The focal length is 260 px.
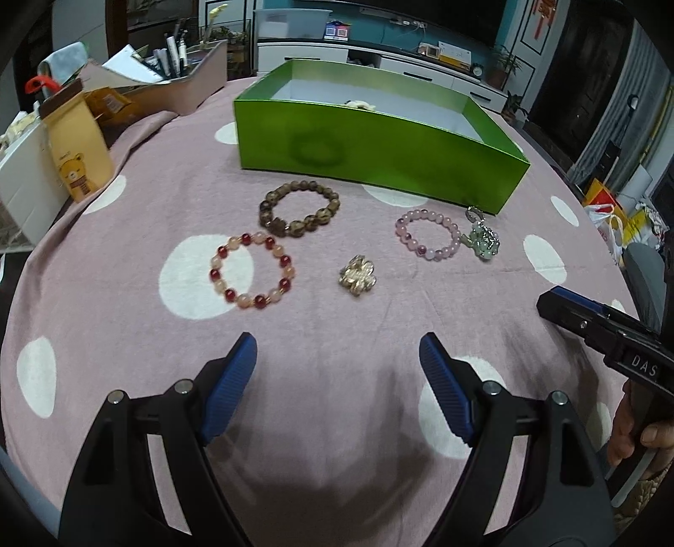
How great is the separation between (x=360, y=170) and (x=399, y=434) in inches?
8.16

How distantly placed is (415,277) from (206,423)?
6.26 inches

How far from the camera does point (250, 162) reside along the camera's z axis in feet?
0.722

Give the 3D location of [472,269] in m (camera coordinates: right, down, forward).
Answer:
(0.112, 0.003, 0.193)

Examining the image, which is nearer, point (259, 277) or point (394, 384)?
point (394, 384)

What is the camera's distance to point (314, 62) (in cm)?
28.5

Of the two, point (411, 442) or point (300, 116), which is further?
point (300, 116)

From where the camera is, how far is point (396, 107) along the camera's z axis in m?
0.335

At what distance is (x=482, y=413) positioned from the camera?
0.208 feet

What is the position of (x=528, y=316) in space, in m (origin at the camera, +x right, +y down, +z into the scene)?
(0.164, 0.043, 0.173)

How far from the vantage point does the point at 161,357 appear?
0.123 metres

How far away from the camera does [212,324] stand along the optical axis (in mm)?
142

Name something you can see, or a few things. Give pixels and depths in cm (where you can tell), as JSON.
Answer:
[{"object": "bear-printed carton", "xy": [79, 138]}, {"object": "green jade charm", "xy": [484, 245], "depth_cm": 20.5}, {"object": "brown bead bracelet", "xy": [276, 224]}, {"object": "gold flower brooch", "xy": [357, 276], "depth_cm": 16.3}, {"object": "open green box", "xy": [379, 144], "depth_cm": 19.6}, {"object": "pink bracelet", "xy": [403, 232]}]

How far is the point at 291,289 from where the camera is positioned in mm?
163

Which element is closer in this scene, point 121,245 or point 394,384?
point 394,384

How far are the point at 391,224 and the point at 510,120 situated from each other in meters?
2.712

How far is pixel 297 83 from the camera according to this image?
313 millimetres

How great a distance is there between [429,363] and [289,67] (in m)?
0.380
